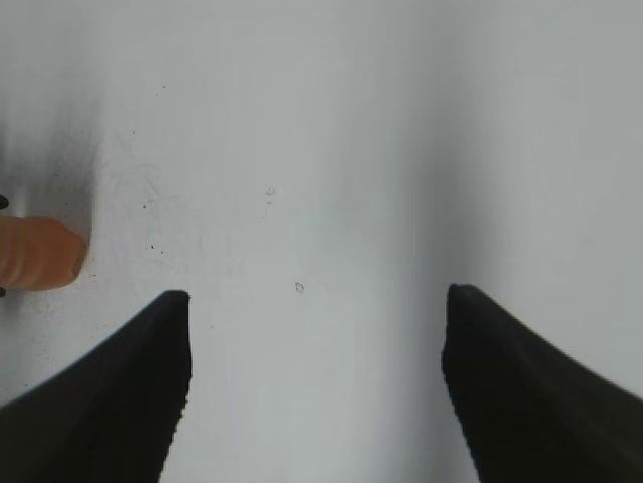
Please tell me the depth of pixel (383, 62) as seen from the camera. Use m. Return JSON. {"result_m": 0.424}
Looking at this photo, what's the depth of pixel (443, 82)? Use m. Return JSON. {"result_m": 0.418}
what is distance between pixel (511, 308) and pixel (285, 329)
Use m. Return JSON. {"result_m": 0.184}
For this image, determine the depth of pixel (427, 250). Use m. Return JSON. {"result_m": 0.406}
Pixel (427, 250) from pixel (383, 62), distance? Use m. Return JSON. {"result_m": 0.164}
depth of pixel (285, 329)
Use m. Return JSON. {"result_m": 0.411}
Depth to pixel (256, 146), please. Use m. Return JSON. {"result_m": 0.428}
